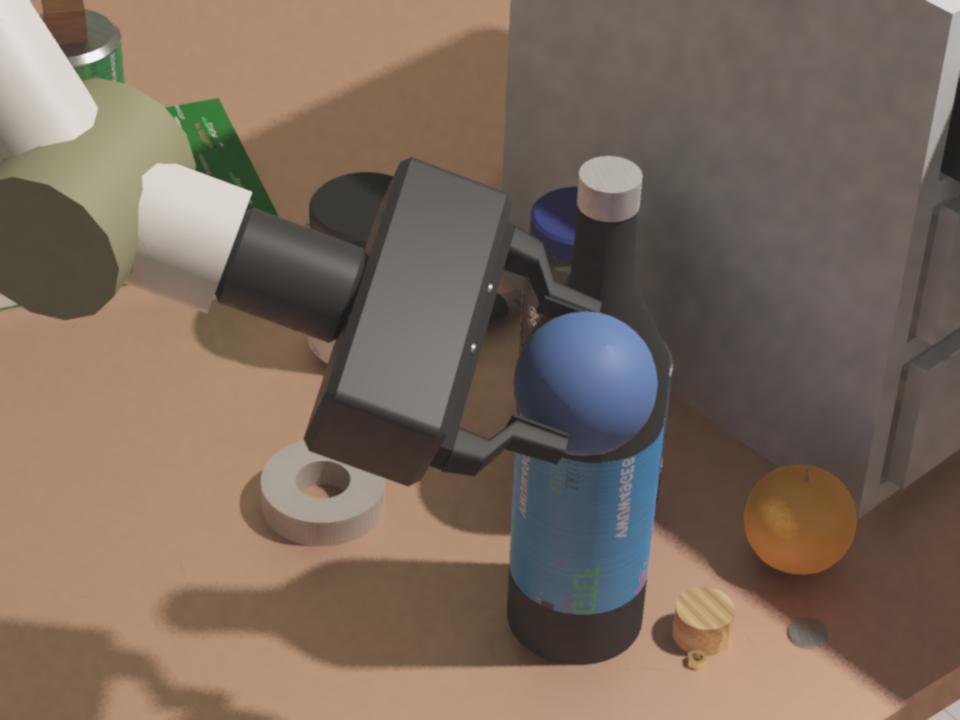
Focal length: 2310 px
Depth reading at the coin near 808,633 (m)?
1.28 m
Estimate the real-world distance between the coin near 808,633 and the block near 65,21. Use m.
0.59 m
How far does the camera sit from the block near 65,21 (m)?
1.44 m
Tell me how far into the scene the cylinder near 703,620 sits, measured from the camera. Use m.
1.26 m
